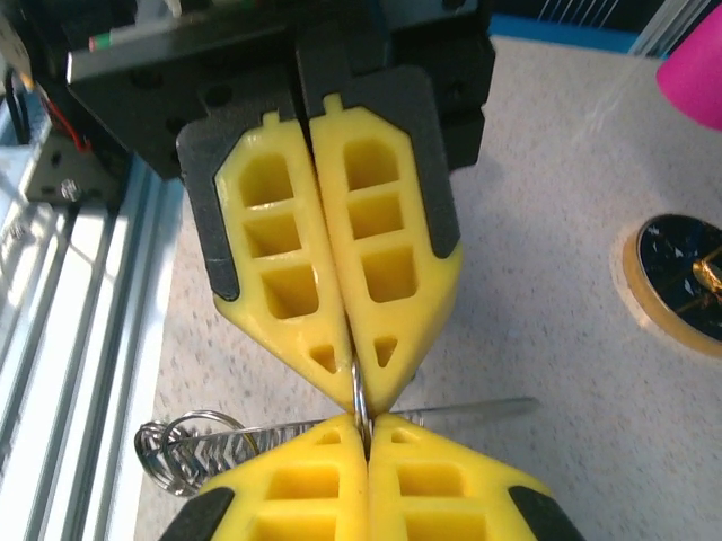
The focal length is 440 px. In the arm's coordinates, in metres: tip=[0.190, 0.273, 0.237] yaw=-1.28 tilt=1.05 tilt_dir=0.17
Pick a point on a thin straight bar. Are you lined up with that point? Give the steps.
Thin straight bar: at (485, 404)
Going straight down, the gripper lands at: (297, 522)
Offset right in the image ≈ 0.138 m
Offset up in the image ≈ 0.081 m
Image right, in the arm's axes = (cos(yaw), sin(yaw)) = (cos(-1.28), sin(-1.28)) = (0.287, -0.958)
Image up, in the arm's axes = (-sin(yaw), cos(yaw)) = (0.958, 0.287)
Move = offset right × image right + offset up × image up = 0.138 × (0.287, -0.958) + 0.081 × (0.958, 0.287) = (0.117, -0.109) m
New position = tip + move = (0.190, 0.273) + (0.117, -0.109) = (0.307, 0.164) m
Length of the move = √(0.117² + (-0.109)²) = 0.160 m
Lined up (within 0.02 m)? 0.160 ≥ 0.02, so no
